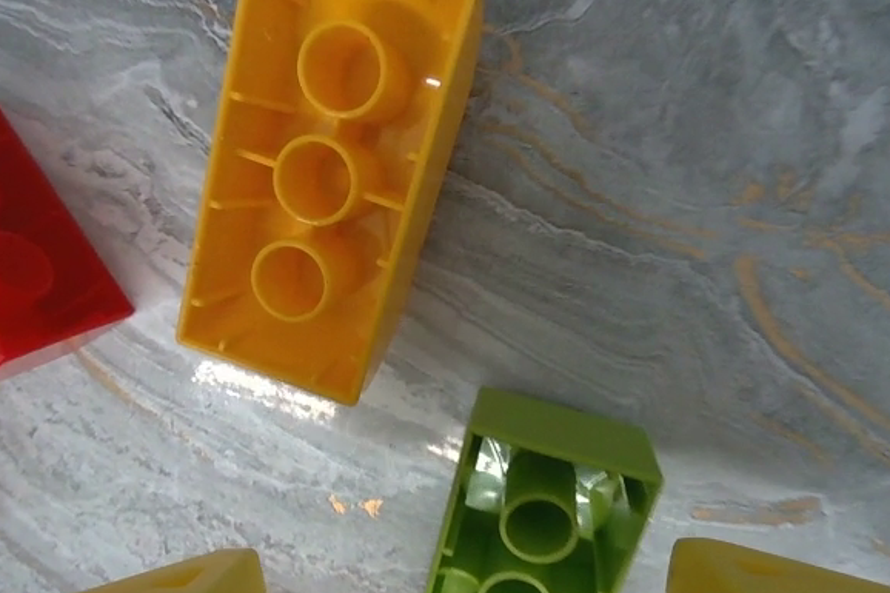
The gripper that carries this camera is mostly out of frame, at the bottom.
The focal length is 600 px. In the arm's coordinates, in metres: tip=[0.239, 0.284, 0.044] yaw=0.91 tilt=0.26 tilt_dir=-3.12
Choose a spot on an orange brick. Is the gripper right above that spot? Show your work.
Orange brick: at (327, 177)
Going straight down, the gripper lands at: (488, 488)
Offset right in the image ≈ -0.022 m
Offset up in the image ≈ 0.060 m
Image right, in the arm's axes = (cos(yaw), sin(yaw)) = (cos(0.91), sin(0.91)) = (0.614, 0.790)
Image up, in the arm's axes = (-sin(yaw), cos(yaw)) = (-0.790, 0.614)
Move = offset right × image right + offset up × image up = -0.022 × (0.614, 0.790) + 0.060 × (-0.790, 0.614) = (-0.061, 0.019) m
New position = tip + move = (0.239, 0.284) + (-0.061, 0.019) = (0.178, 0.303) m
Distance to move = √((-0.061)² + 0.019²) = 0.064 m
Lined up (within 0.02 m)? 0.064 ≥ 0.02, so no
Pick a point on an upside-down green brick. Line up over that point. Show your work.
Upside-down green brick: at (527, 578)
Going straight down, the gripper lands at: (488, 488)
Offset right in the image ≈ 0.009 m
Offset up in the image ≈ -0.007 m
Image right, in the arm's axes = (cos(yaw), sin(yaw)) = (cos(0.91), sin(0.91)) = (0.614, 0.790)
Image up, in the arm's axes = (-sin(yaw), cos(yaw)) = (-0.790, 0.614)
Move = offset right × image right + offset up × image up = 0.009 × (0.614, 0.790) + (-0.007) × (-0.790, 0.614) = (0.011, 0.003) m
New position = tip + move = (0.239, 0.284) + (0.011, 0.003) = (0.250, 0.287) m
Distance to move = √(0.011² + 0.003²) = 0.011 m
Lined up already (within 0.02 m)? 0.011 < 0.02, so yes
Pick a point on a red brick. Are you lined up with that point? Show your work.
Red brick: at (19, 270)
Going straight down, the gripper lands at: (488, 488)
Offset right in the image ≈ -0.078 m
Offset up in the image ≈ 0.046 m
Image right, in the arm's axes = (cos(yaw), sin(yaw)) = (cos(0.91), sin(0.91)) = (0.614, 0.790)
Image up, in the arm's axes = (-sin(yaw), cos(yaw)) = (-0.790, 0.614)
Move = offset right × image right + offset up × image up = -0.078 × (0.614, 0.790) + 0.046 × (-0.790, 0.614) = (-0.084, -0.033) m
New position = tip + move = (0.239, 0.284) + (-0.084, -0.033) = (0.155, 0.251) m
Distance to move = √((-0.084)² + (-0.033)²) = 0.090 m
Lined up (within 0.02 m)? 0.090 ≥ 0.02, so no
